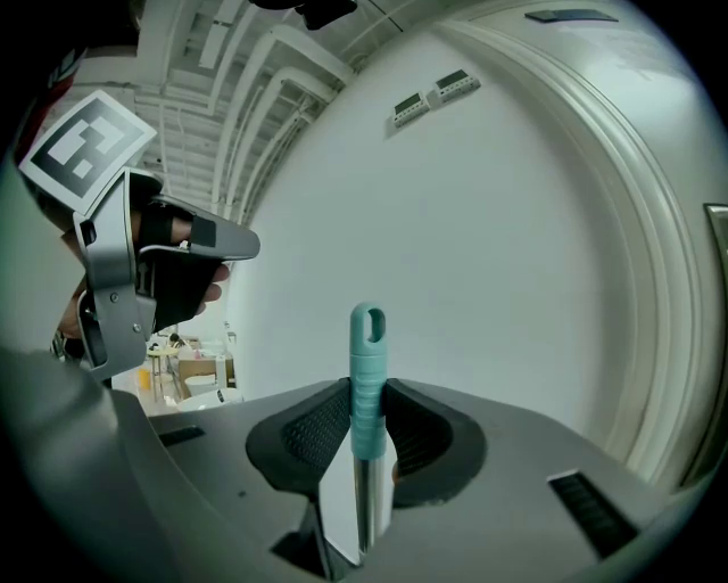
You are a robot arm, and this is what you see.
> Compute the norm of the vector from the point at (241, 185) to the mop handle at pixel (367, 343). Measure in m. A rough figure will do. Just the number.
2.52
> So how far is the point at (265, 310) from the point at (221, 328) (m)? A rough figure will do. Just the number.
4.71
> Nearer to camera: the mop handle at pixel (367, 343), or the point at (403, 227)?
mop handle at pixel (367, 343)
> How much farther than the point at (265, 310) is the point at (221, 328) from the camera (m)? A rough figure will do. Just the number.
3.05
> Determine the additional camera distance of the point at (241, 185) over the point at (455, 149). Measure in m. A rough figure will do. Just the number.
1.41
> Which is nearer to the camera, would you say: the point at (355, 195) or the point at (269, 345)?
point at (355, 195)
